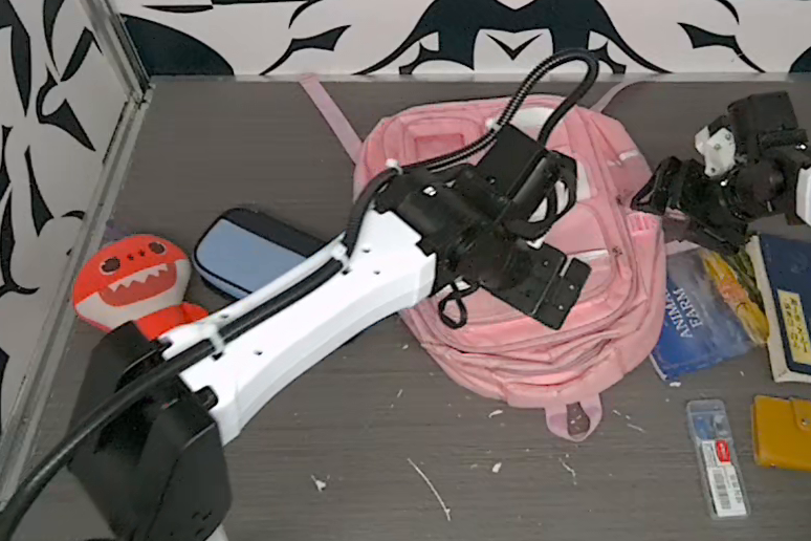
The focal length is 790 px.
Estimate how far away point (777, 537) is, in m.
0.822
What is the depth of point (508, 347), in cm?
90.1
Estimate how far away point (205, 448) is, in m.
0.442
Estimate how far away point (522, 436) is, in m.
0.882
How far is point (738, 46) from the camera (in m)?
1.258
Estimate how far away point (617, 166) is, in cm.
109.1
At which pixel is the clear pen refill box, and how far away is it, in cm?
(716, 453), 85.5 cm
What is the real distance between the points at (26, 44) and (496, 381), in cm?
72.1
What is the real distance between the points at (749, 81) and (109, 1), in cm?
99.1
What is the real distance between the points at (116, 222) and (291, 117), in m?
0.288
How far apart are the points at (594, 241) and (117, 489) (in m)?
0.632
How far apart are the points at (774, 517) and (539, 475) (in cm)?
24.7
